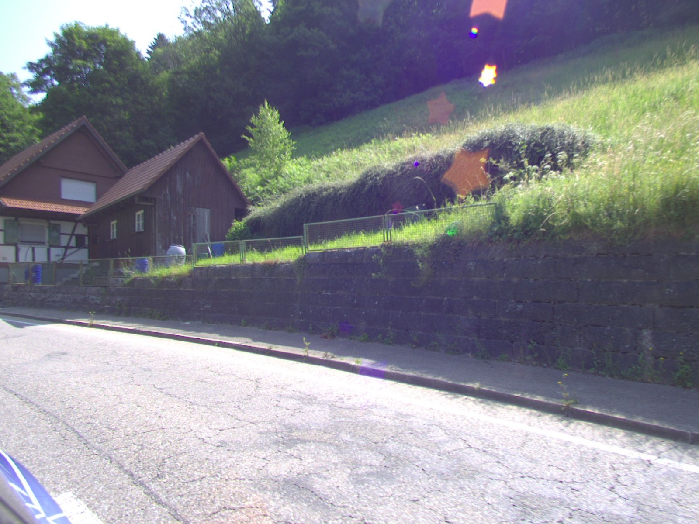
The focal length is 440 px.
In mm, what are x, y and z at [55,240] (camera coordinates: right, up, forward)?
(-14037, 1008, 21475)

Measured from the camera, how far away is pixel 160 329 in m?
10.6

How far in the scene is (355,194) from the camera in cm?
1321

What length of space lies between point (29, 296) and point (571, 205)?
19.2 metres

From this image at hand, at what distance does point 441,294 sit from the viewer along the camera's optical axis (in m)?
7.23

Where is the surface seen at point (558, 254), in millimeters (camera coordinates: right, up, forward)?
(2949, 101, 6027)

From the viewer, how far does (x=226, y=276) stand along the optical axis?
11235mm

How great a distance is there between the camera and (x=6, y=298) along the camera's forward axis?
60.9 feet

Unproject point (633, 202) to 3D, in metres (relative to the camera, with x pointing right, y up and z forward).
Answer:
(3.83, 0.77, 5.71)

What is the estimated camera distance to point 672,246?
16.6ft

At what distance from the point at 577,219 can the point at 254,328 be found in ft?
23.2

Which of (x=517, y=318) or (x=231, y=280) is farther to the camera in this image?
(x=231, y=280)

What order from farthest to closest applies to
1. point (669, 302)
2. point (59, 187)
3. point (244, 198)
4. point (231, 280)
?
point (59, 187)
point (244, 198)
point (231, 280)
point (669, 302)

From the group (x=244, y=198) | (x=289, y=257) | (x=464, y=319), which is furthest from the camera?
(x=244, y=198)

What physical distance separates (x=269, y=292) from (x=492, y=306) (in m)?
5.44

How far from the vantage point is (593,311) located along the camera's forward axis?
558cm

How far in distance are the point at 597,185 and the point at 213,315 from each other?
8909 mm

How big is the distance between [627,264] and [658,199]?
2.80 ft

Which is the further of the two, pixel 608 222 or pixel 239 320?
pixel 239 320

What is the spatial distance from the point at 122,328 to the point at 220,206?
750 cm

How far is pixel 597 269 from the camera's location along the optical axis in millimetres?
5570

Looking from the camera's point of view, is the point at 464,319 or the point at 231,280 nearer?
the point at 464,319

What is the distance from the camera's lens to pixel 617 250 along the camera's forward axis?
5480mm
